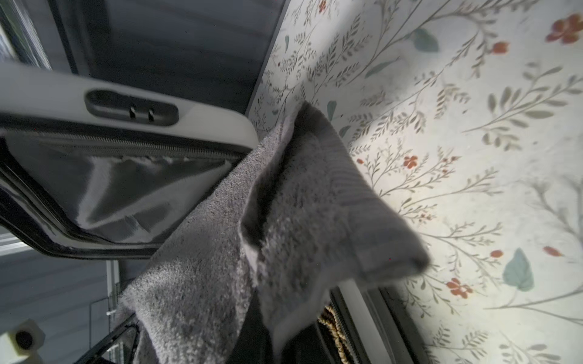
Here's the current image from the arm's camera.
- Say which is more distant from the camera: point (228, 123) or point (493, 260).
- Point (228, 123)
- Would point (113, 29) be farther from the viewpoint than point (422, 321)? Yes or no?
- Yes
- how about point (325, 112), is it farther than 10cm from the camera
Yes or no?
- Yes
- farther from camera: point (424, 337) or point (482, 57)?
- Point (424, 337)
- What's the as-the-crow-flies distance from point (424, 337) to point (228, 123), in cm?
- ~33.4cm
